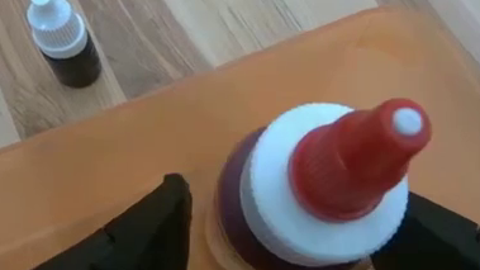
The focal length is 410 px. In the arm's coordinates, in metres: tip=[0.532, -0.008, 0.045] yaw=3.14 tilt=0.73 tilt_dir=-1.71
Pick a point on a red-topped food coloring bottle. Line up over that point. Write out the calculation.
Red-topped food coloring bottle: pixel (318, 193)
Spot straight below the gripper: (277, 189)
Error right in the picture ≈ -0.004 m
Error up in the picture ≈ -0.010 m
Picture right, in the arm's axes = (cos(yaw), sin(yaw)) = (cos(3.14), sin(3.14)) = (-1.000, 0.002)
Picture up, in the arm's axes = (-sin(yaw), cos(yaw)) = (-0.002, -1.000)
Move = error right × picture right + error up × picture up = -0.004 × (-1.000, 0.002) + (-0.010) × (-0.002, -1.000) = (0.004, 0.010) m
New position = tip + move = (0.532, -0.008) + (0.004, 0.010) = (0.536, 0.002) m
Distance to move = √(0.004² + 0.010²) = 0.011 m
Already lined up (within 0.02 m)? 0.011 < 0.02, so yes
